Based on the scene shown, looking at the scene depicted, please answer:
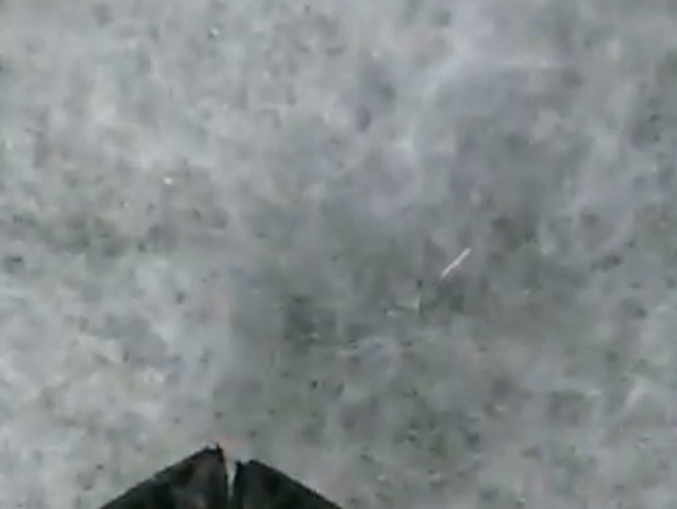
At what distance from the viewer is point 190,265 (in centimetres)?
12.4

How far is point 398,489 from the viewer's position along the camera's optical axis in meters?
0.133

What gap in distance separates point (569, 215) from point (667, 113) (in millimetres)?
18

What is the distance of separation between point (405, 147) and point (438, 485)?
0.048 metres

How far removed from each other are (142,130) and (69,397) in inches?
1.46

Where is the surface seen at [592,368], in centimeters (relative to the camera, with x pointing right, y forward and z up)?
(3.6, 13.2, -1.6)

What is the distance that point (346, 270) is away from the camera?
126 mm

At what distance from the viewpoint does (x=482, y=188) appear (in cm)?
12.6

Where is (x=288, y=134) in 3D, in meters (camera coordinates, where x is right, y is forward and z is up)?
(-0.007, 0.123, 0.015)

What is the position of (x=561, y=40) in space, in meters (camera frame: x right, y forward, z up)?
(0.028, 0.124, 0.027)

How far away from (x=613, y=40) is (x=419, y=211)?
0.033 meters

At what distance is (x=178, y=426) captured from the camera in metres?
0.127

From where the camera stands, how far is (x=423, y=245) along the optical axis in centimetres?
12.7

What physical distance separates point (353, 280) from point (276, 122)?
23 millimetres

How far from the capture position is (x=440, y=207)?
0.126 meters

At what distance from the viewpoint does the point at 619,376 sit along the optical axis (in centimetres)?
13.3

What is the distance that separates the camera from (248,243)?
0.408ft

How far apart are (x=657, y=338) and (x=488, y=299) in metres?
0.025
